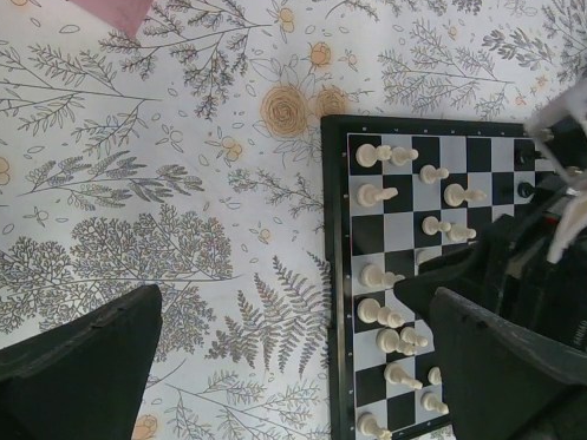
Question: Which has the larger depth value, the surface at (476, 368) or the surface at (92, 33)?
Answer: The surface at (92, 33)

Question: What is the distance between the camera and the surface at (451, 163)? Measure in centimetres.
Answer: 40.7 centimeters

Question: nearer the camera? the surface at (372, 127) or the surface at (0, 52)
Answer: The surface at (0, 52)

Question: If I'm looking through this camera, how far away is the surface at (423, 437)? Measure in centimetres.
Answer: 42.9 centimeters

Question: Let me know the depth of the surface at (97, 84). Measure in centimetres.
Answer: 29.2 centimeters

